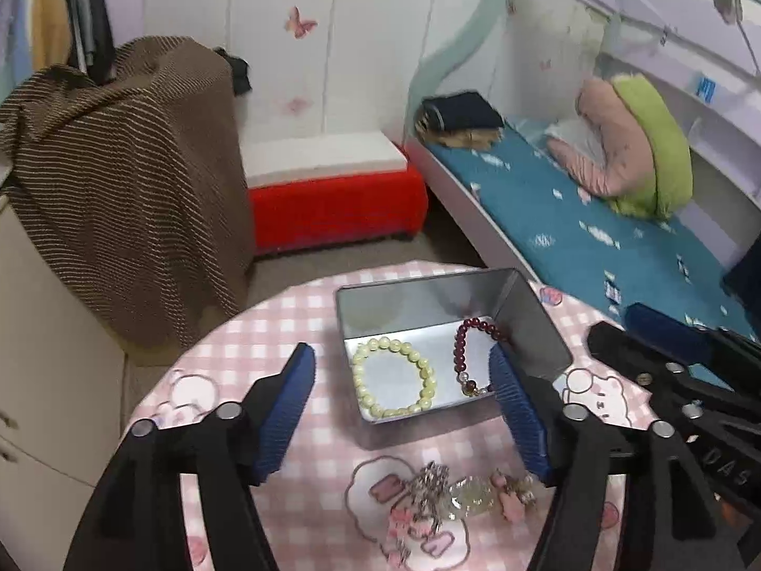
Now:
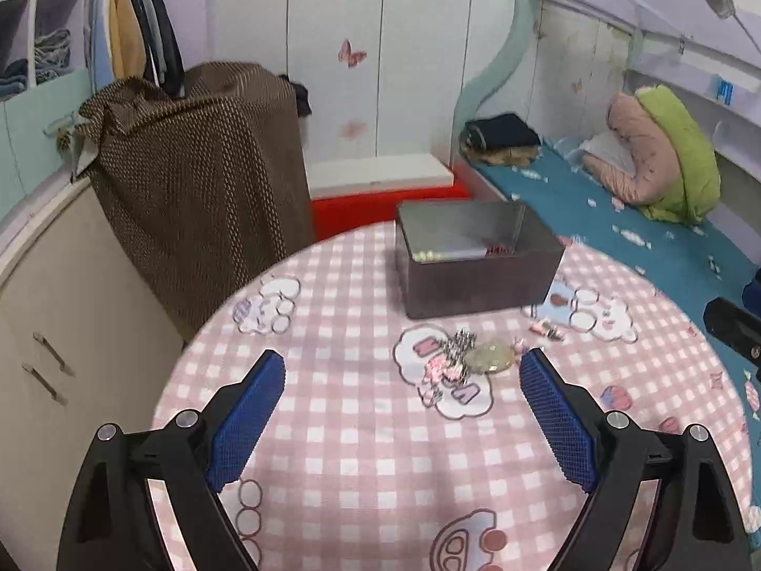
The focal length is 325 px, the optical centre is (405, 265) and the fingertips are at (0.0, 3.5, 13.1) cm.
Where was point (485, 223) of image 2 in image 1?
[460, 295]
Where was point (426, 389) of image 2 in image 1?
[390, 546]
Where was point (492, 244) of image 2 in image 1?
[467, 314]
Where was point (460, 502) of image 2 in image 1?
out of view
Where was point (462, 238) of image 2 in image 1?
[428, 311]
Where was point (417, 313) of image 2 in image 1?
[372, 443]
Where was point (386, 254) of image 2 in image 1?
[325, 337]
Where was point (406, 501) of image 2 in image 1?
out of view
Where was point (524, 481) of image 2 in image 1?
out of view
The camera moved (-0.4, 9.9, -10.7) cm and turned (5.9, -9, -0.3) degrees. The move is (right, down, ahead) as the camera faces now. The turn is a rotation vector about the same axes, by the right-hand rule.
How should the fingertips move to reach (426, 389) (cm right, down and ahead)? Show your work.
Match in image 1: (390, 546)
Lens distortion: too large to triangulate
Depth by eye ≈ 23.8 cm
Right of the camera ≈ 1.6 cm
Down from the camera ≈ 9.6 cm
From the fingertips = (right, down, depth) − fingertips = (1.6, 9.6, 23.8) − (0.0, 3.5, 13.1) = (1.6, 6.1, 10.7) cm
If I closed now, would that point be between the fingertips? no
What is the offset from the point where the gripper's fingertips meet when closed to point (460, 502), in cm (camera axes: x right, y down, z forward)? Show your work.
Match in image 1: out of view, so can't triangulate
Depth by eye ≈ 16.7 cm
Right of the camera ≈ 3.6 cm
Down from the camera ≈ 15.4 cm
From the fingertips = (right, down, depth) − fingertips = (3.6, 15.4, 16.7) − (0.0, 3.5, 13.1) = (3.6, 11.9, 3.6) cm
If I closed now, would that point be between the fingertips? no
